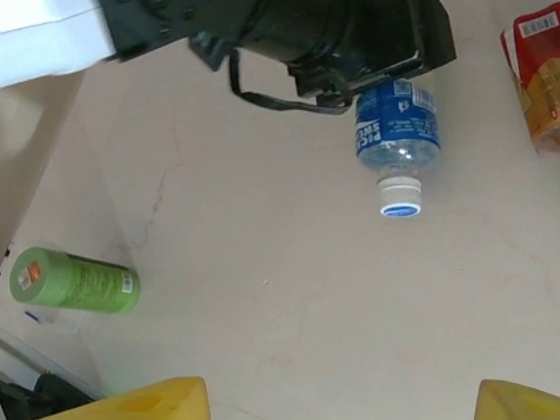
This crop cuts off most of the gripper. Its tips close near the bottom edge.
**Question:** Which way is the green bottle at [76, 280], left or right of the gripper jaws?
**Answer:** left

**Question:** Which side of the fingers is the red-labelled bottle at [559, 73] on, and how far over? Measure in centimetres.
**Answer:** right: 14.7

**Question:** What vertical jog, in the gripper frame, puts the fingertips in line with the red-labelled bottle at [559, 73]? Measure in centimetres.
**Answer:** up: 0.3

**Question:** Tool tip moves 20 cm along its heading. Still short of the red-labelled bottle at [559, 73] afterwards? True or false?
**Answer:** True

**Question:** How much distance separates the camera from the green bottle at [76, 280]? Measure in centimetres.
**Answer:** 45.9

